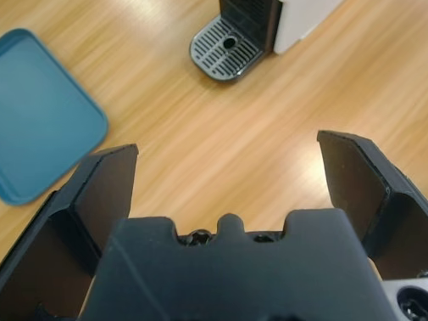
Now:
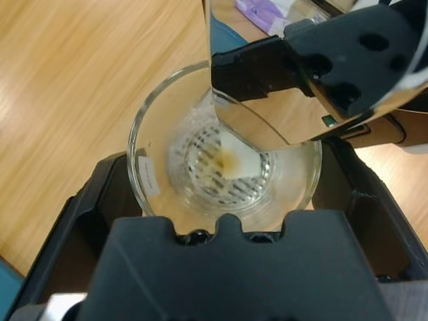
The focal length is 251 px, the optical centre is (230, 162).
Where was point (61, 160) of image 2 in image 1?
[131, 49]
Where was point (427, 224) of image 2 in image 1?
[333, 104]
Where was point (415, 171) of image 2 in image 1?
[328, 75]
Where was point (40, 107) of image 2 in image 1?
[125, 22]
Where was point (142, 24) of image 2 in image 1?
out of view
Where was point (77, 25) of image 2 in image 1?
out of view
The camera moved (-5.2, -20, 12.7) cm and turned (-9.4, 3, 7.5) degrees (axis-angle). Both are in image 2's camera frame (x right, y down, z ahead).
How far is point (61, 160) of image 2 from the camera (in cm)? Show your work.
In image 1: (131, 49)
Lens distortion: small
Corrected for the turn = (131, 49) rotated by (9.4, -3, -7.5) degrees = (87, 9)
Disparity in y = 9 - 160 = -151 px
Pixels from centre = 9 - 162 = -153 px
Depth = (focal length × move down - pixels from centre × move ahead) / disparity = (251 × (-20) - (-153) × 12.7) / (-151) = (-5020 - (-1943.1)) / (-151) = -3076.9 / (-151) = 20.4 cm
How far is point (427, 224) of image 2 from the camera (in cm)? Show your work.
In image 1: (333, 104)
Lens distortion: small
Corrected for the turn = (333, 104) rotated by (9.4, -3, -7.5) degrees = (312, 47)
Disparity in y = 47 - 224 = -177 px
Pixels from centre = 47 - 162 = -115 px
Depth = (focal length × move down - pixels from centre × move ahead) / disparity = (251 × (-20) - (-115) × 12.7) / (-177) = (-5020 - (-1460.5)) / (-177) = -3559.5 / (-177) = 20.1 cm
